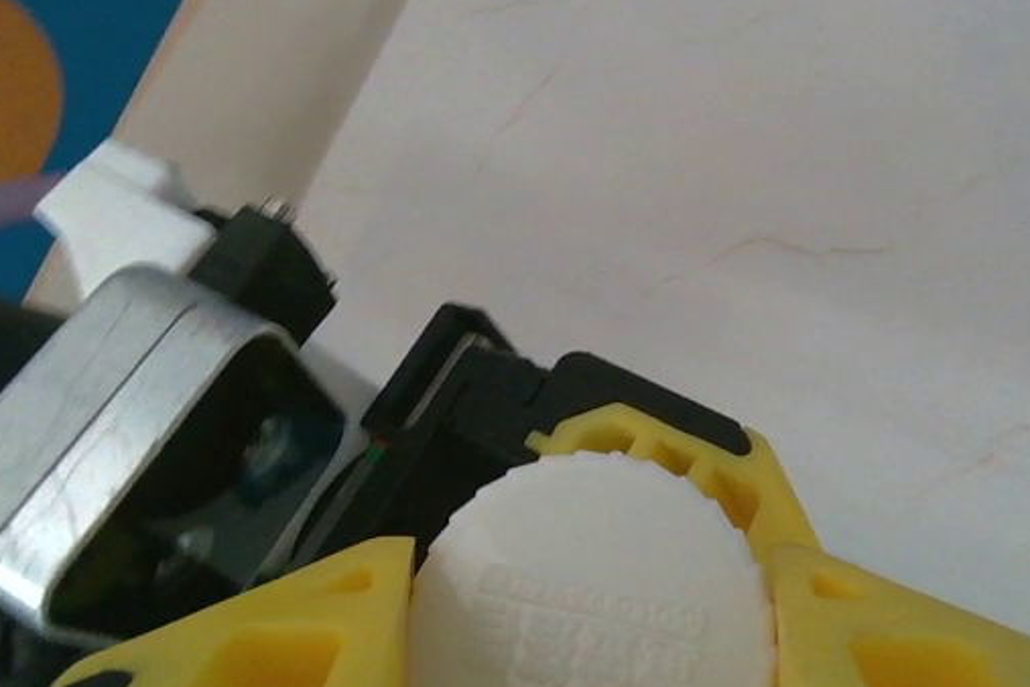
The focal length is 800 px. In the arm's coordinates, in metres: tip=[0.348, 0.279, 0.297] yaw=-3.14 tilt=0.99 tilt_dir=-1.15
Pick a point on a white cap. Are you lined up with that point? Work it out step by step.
White cap: pixel (594, 612)
Where the gripper would land if lowered vertically: (594, 588)
Error right in the image ≈ 0.007 m
Error up in the image ≈ -0.003 m
Image right, in the arm's axes = (cos(yaw), sin(yaw)) = (cos(-3.14), sin(-3.14)) = (-1.000, -0.002)
Image up, in the arm's axes = (-sin(yaw), cos(yaw)) = (0.002, -1.000)
Move = error right × image right + error up × image up = 0.007 × (-1.000, -0.002) + (-0.003) × (0.002, -1.000) = (-0.007, 0.003) m
New position = tip + move = (0.348, 0.279) + (-0.007, 0.003) = (0.341, 0.282) m
Distance to move = √((-0.007)² + 0.003²) = 0.008 m
Lined up (within 0.02 m)? 0.008 < 0.02, so yes
